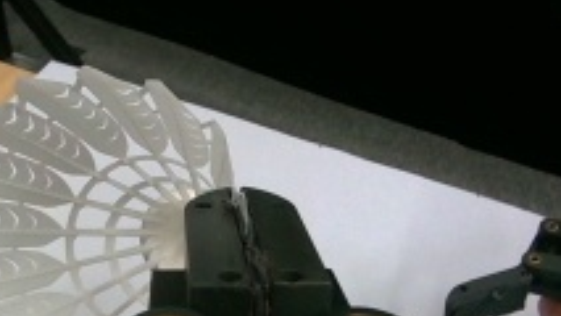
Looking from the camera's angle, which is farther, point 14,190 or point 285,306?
point 14,190

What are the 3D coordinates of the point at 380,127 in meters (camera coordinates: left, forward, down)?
(-0.242, 1.514, -0.072)

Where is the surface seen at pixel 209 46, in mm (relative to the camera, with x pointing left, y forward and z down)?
(181, 1443, -276)

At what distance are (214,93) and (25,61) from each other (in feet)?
1.937

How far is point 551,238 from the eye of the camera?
0.292 metres

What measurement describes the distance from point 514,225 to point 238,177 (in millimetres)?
208

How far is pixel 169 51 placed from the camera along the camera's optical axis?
61.67 inches

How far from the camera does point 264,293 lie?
8.2 cm

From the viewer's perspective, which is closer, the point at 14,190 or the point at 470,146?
the point at 14,190

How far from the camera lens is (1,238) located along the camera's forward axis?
0.161m

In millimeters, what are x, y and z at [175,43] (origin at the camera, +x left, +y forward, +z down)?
(284, 1533, -304)

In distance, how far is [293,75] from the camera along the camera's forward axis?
144.3 centimetres

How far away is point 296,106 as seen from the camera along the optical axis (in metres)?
1.502

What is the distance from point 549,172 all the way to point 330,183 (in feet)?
3.889

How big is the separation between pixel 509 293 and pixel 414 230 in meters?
0.160

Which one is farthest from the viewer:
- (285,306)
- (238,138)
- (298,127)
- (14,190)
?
(298,127)

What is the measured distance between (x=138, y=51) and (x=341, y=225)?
4.102 ft

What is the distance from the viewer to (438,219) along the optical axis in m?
0.445

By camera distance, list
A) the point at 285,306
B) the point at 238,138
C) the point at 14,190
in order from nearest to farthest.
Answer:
the point at 285,306 → the point at 14,190 → the point at 238,138

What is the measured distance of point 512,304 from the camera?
280mm

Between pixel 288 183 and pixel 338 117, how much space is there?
3.546ft

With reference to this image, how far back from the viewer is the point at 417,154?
4.834ft
